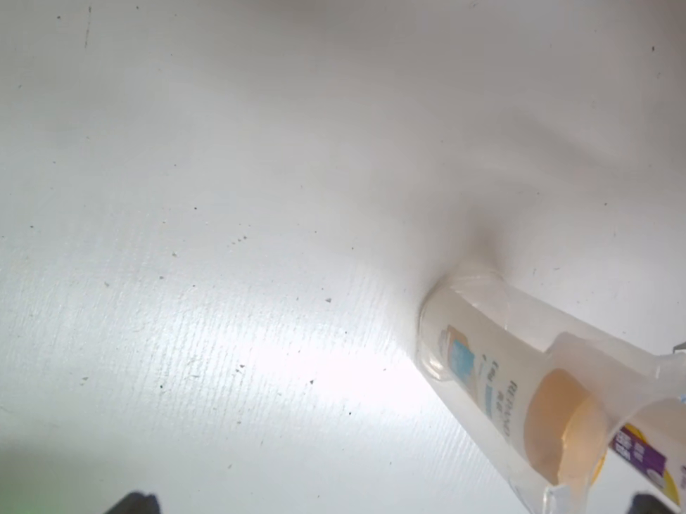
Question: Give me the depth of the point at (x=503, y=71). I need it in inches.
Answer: The camera is 9.7 in from the point at (x=503, y=71).

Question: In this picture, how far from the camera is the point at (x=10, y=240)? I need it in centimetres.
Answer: I'd estimate 20.8 cm.

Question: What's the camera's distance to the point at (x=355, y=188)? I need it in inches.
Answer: 9.5 in from the camera.

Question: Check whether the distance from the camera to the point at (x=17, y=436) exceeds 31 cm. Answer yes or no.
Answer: No

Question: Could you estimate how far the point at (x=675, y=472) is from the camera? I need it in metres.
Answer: Estimated at 0.158 m.

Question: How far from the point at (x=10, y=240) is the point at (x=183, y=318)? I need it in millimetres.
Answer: 73 mm

